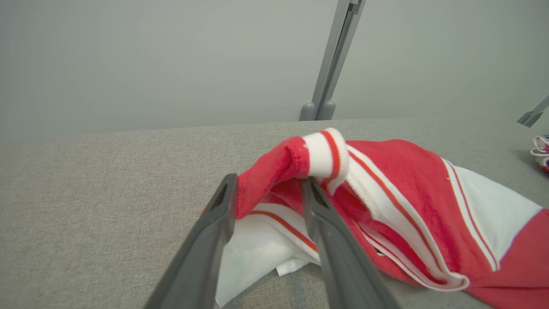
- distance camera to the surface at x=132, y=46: 43 cm
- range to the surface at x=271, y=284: 16 cm
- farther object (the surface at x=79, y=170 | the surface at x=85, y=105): the surface at x=85, y=105
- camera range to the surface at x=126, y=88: 49 cm
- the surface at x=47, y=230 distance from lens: 17 cm
